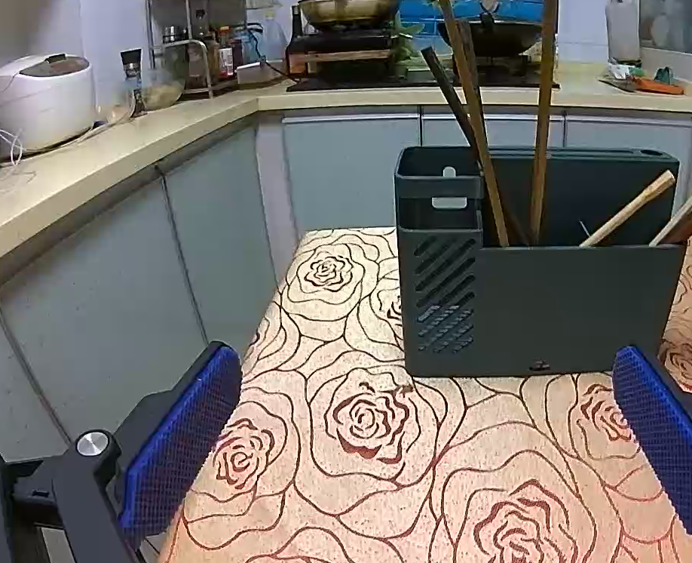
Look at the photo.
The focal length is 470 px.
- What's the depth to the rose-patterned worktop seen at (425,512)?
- 10.0 inches
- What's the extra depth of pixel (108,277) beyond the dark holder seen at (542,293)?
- 15.1 inches
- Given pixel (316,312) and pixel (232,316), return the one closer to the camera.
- pixel (316,312)
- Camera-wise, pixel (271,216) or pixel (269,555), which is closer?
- pixel (269,555)
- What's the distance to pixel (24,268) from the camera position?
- 20.0 inches
